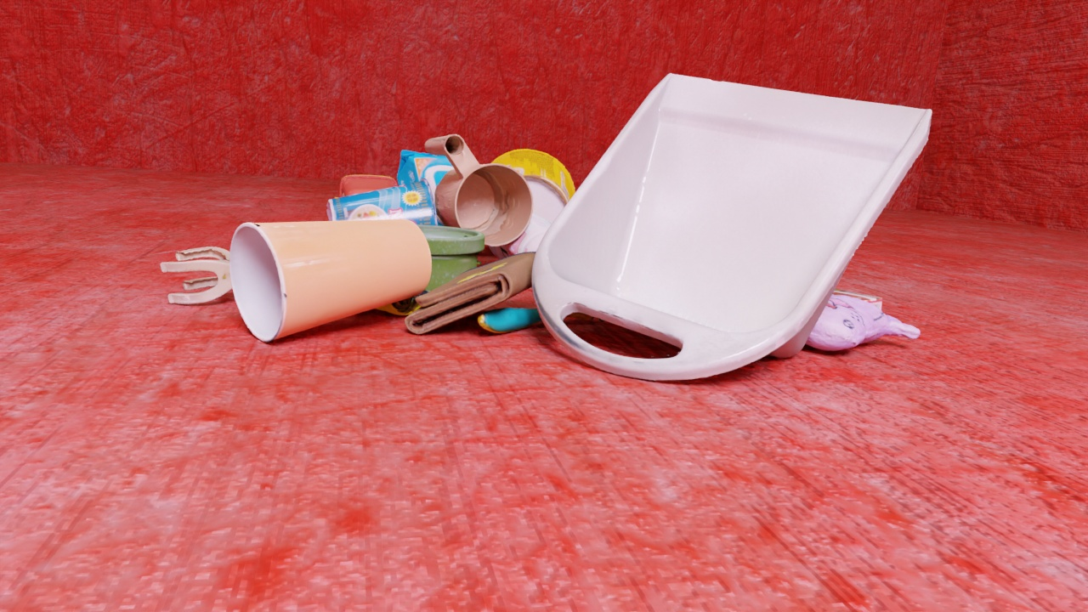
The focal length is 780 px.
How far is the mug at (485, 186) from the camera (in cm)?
82.7
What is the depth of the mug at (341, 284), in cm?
54.5
